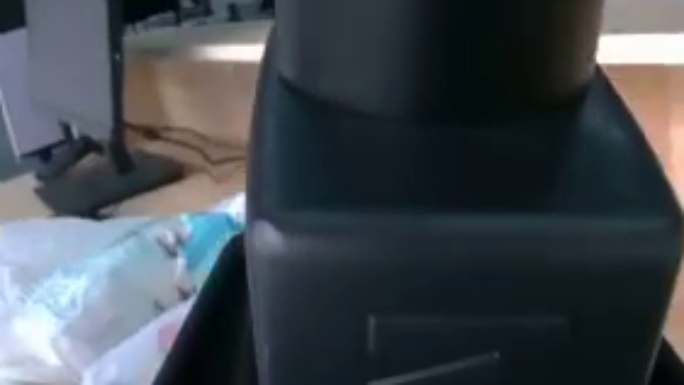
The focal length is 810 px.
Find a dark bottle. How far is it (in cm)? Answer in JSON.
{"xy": [463, 240], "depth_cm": 6.1}
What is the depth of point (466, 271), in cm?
6.2
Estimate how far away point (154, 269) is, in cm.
62.4
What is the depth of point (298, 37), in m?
0.072
